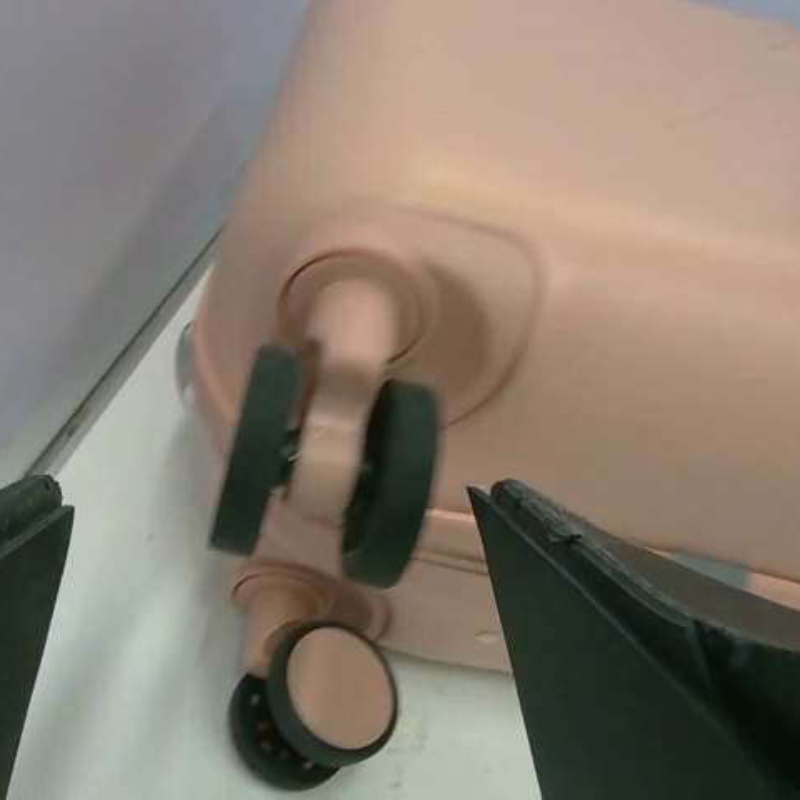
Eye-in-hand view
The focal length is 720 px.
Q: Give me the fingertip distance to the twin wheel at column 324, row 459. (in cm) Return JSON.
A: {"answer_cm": 3.1}
